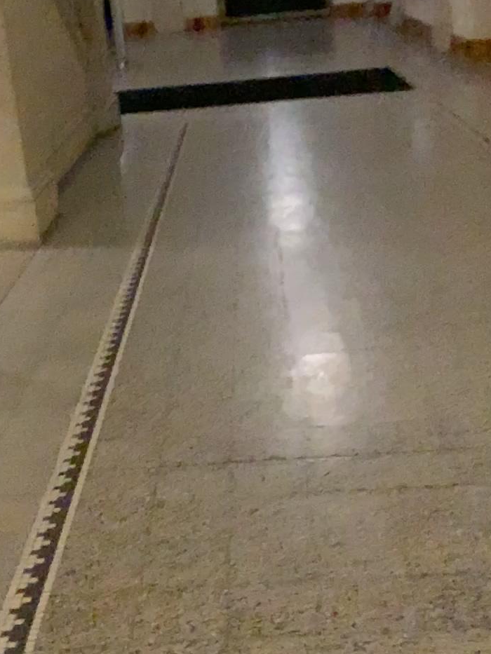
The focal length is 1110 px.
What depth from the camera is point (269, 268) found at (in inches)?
183

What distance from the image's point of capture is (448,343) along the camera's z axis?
148 inches

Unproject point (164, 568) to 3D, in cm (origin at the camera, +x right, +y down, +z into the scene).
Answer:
(-18, 55, 258)

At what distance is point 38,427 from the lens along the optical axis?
3.38m

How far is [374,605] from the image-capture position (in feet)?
7.83

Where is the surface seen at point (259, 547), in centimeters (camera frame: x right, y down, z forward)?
(3, 51, 263)

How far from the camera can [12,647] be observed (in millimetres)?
2324

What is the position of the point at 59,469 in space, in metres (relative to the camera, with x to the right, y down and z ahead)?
(-0.51, 0.39, 3.10)

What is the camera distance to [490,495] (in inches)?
110

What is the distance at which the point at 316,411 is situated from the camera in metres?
3.33

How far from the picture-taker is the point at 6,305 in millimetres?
4509

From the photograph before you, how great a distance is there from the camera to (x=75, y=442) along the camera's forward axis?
10.7ft
